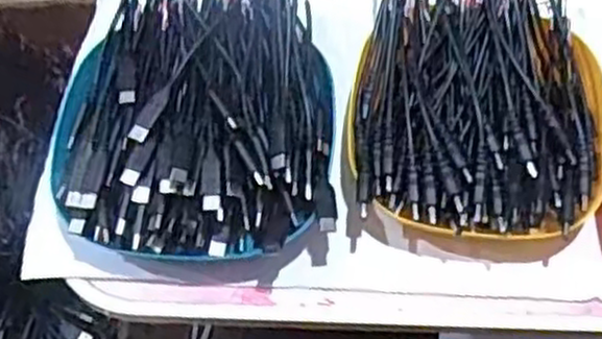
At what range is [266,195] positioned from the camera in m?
0.39

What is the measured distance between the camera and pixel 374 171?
0.40 meters

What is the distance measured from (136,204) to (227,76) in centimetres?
7.8

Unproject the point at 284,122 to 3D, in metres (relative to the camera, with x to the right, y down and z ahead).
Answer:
(-0.008, -0.024, 0.405)

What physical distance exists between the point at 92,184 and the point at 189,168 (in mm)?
46

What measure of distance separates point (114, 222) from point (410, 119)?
153 millimetres

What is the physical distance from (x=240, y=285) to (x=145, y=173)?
7.4 centimetres

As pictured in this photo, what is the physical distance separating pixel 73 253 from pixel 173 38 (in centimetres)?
12.1

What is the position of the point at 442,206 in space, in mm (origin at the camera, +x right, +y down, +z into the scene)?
(69, 18, 384)

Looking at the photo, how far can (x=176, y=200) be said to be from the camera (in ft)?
1.28

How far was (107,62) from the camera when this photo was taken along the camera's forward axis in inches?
16.81

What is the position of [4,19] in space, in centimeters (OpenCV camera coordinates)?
(-29.6, -15.2, 84.2)

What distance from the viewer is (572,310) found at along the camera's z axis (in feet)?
1.31

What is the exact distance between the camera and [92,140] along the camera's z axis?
40.4 cm

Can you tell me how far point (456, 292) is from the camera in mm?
406

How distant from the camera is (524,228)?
401mm

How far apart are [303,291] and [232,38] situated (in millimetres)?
136

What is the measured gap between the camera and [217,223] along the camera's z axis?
1.310ft
